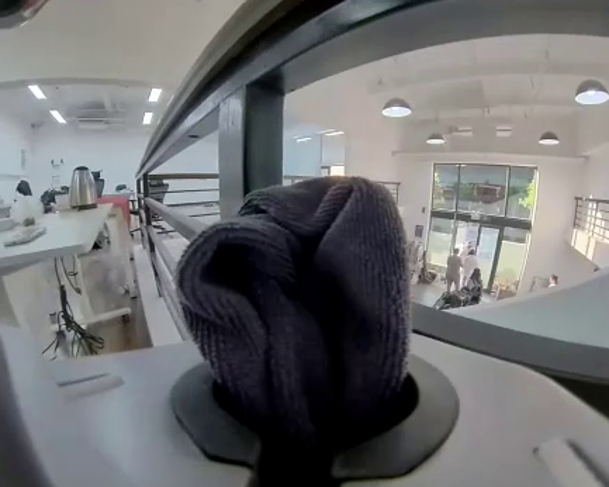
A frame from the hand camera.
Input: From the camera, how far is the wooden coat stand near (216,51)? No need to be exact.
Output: I'd need a view that shows the wooden coat stand, and this one doesn't.
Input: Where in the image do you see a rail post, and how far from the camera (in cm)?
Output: (245,134), 14 centimetres
